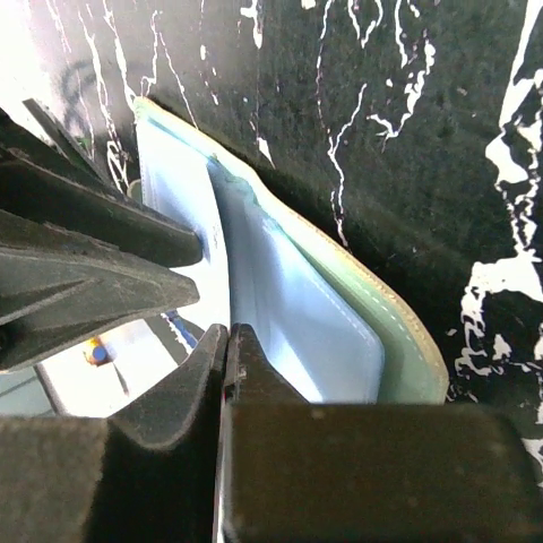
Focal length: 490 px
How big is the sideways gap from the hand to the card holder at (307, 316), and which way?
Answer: 2.3 cm right
